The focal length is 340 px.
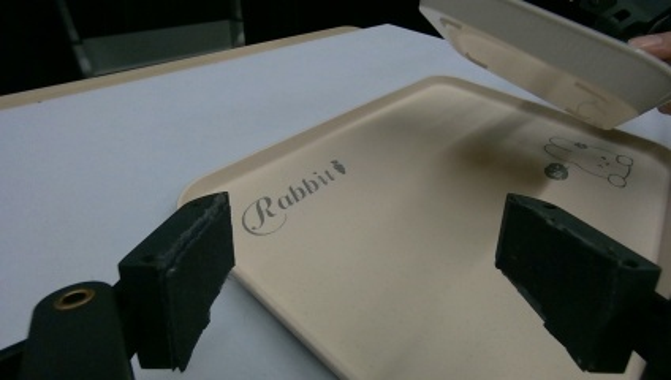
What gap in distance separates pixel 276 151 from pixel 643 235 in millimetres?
281

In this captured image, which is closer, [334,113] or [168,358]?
[168,358]

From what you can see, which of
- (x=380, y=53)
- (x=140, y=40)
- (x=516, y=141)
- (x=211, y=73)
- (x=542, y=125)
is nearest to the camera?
(x=516, y=141)

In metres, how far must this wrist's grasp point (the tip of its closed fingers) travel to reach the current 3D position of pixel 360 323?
0.090

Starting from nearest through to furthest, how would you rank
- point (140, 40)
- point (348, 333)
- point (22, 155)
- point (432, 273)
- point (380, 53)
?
point (348, 333) → point (432, 273) → point (22, 155) → point (380, 53) → point (140, 40)

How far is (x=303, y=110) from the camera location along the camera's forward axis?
0.368 metres

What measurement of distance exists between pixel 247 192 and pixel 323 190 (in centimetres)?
5.6

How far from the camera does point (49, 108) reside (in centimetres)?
33.1

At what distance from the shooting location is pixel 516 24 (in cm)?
22.3

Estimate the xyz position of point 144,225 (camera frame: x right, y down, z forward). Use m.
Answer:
(-0.125, 0.023, 0.224)

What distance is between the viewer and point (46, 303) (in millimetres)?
60

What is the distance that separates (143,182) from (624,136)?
450 mm

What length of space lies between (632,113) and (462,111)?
0.559 ft

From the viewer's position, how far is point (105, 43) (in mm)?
1441

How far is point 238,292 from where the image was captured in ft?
0.628

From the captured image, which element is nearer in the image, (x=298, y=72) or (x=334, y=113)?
(x=334, y=113)

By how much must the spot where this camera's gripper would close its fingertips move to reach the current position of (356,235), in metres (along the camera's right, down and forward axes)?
(0.004, 0.022, 0.113)

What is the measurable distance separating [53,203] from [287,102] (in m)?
0.230

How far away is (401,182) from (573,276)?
0.202 meters

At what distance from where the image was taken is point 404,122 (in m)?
0.354

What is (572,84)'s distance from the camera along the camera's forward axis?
237mm

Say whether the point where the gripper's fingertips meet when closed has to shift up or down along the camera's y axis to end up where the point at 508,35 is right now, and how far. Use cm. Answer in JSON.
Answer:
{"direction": "up", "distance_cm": 11.1}

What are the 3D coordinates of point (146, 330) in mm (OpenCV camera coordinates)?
(-35, 26, 64)

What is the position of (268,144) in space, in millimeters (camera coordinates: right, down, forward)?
(-55, -37, 283)

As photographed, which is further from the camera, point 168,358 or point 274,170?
point 274,170

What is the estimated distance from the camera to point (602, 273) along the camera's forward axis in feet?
0.221

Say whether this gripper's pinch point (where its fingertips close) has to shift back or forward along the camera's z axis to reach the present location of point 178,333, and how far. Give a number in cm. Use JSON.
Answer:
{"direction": "back", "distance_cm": 4.8}
